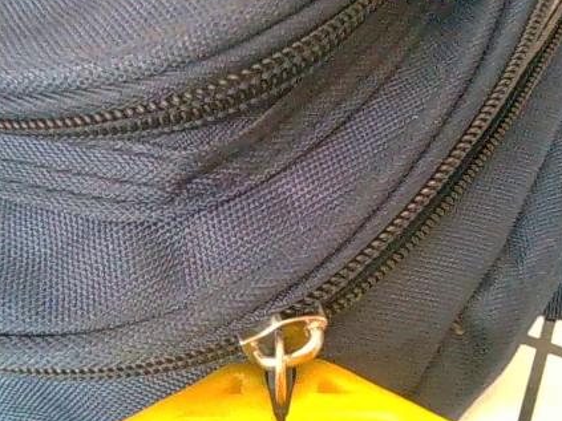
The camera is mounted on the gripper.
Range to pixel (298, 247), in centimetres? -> 9 cm.
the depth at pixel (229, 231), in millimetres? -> 90 mm.
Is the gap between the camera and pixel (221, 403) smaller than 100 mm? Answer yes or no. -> Yes.
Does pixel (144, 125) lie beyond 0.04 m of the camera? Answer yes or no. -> Yes.
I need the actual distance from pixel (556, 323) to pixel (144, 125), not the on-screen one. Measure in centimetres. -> 17 cm.
